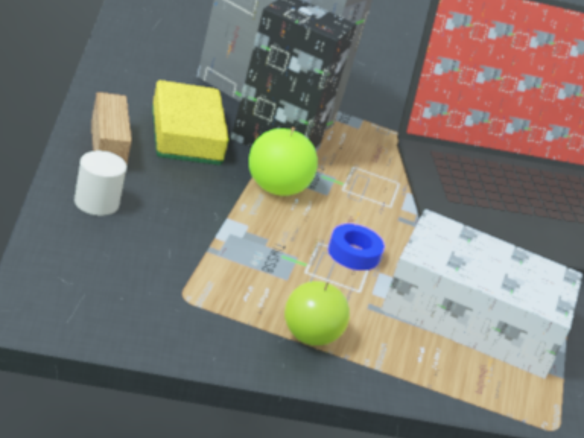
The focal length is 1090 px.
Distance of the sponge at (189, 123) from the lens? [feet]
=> About 4.0 ft
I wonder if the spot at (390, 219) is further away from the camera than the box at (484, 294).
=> Yes
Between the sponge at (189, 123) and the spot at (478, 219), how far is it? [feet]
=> About 1.1 ft
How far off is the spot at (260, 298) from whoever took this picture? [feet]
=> About 3.5 ft
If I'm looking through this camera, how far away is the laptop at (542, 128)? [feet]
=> About 4.6 ft
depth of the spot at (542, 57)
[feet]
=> About 4.4 ft
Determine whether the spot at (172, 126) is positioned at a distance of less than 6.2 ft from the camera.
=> Yes
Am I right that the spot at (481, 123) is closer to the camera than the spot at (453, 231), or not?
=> No
